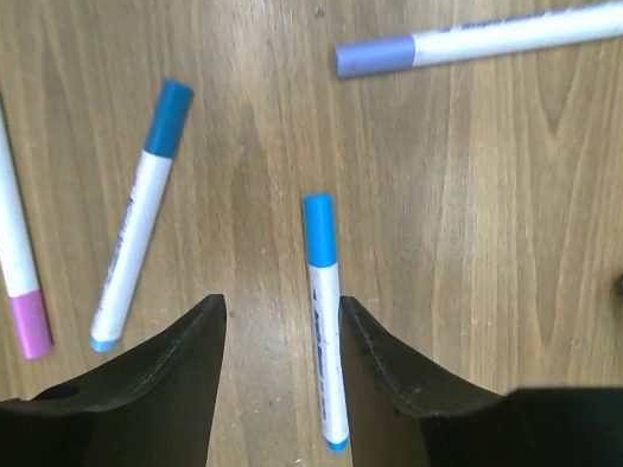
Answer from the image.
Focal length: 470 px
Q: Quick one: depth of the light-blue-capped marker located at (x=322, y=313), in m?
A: Approximately 0.205 meters.
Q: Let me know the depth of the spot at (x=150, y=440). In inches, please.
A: About 2.8 inches.
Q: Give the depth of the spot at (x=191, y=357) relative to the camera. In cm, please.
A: The camera is 9.8 centimeters from the spot at (x=191, y=357).
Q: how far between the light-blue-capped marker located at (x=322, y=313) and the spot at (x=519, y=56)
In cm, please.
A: That's roughly 13.6 centimeters.
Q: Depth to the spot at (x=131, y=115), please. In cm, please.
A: 19.5 centimeters, roughly.
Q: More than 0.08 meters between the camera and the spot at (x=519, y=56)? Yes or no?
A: yes
